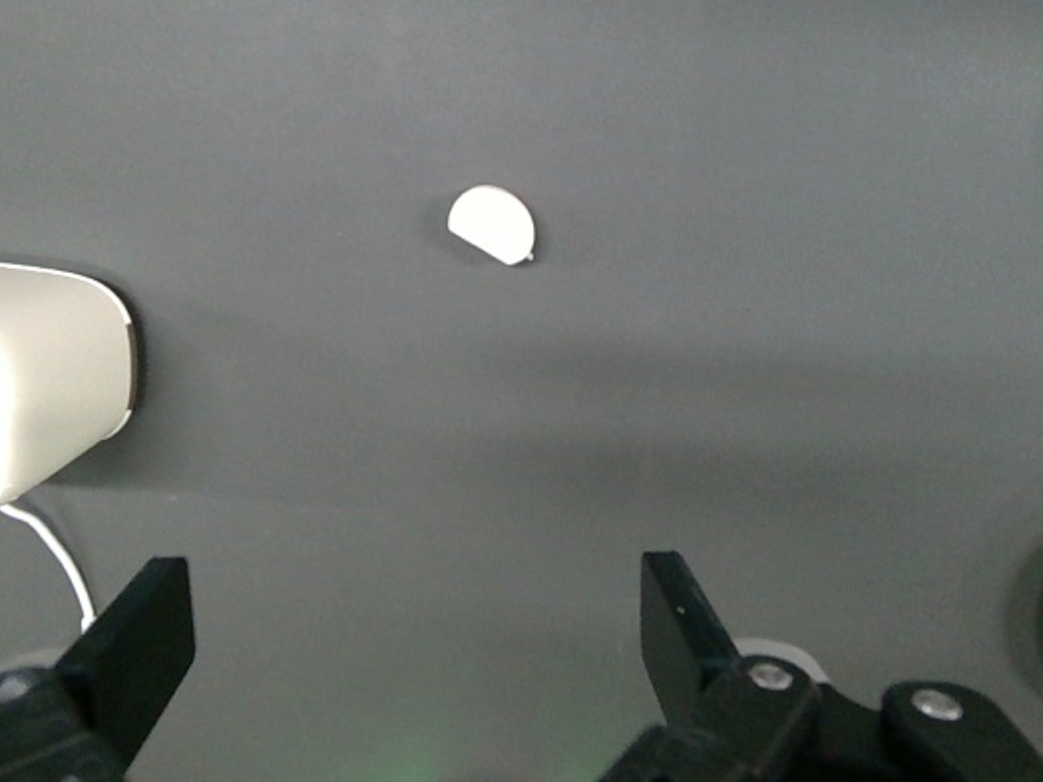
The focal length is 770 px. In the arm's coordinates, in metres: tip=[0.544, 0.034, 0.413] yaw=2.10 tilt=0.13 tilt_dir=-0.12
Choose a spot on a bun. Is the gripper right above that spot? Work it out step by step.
Bun: at (496, 225)
Where the gripper would land: (497, 289)
Gap right in the picture ≈ 0.001 m
Gap up in the picture ≈ 0.050 m
Picture right, in the arm's axes = (cos(yaw), sin(yaw)) = (cos(2.10), sin(2.10)) = (-0.505, 0.863)
Picture up, in the arm's axes = (-sin(yaw), cos(yaw)) = (-0.863, -0.505)
Move = gap right * picture right + gap up * picture up = 0.001 * (-0.505, 0.863) + 0.050 * (-0.863, -0.505) = (-0.044, -0.024) m
Target = tip + move = (0.544, 0.034) + (-0.044, -0.024) = (0.500, 0.010) m
Distance to move = sqrt((-0.044)^2 + (-0.024)^2) = 0.050 m
Lined up (within 0.02 m)? 0.050 >= 0.02, so no
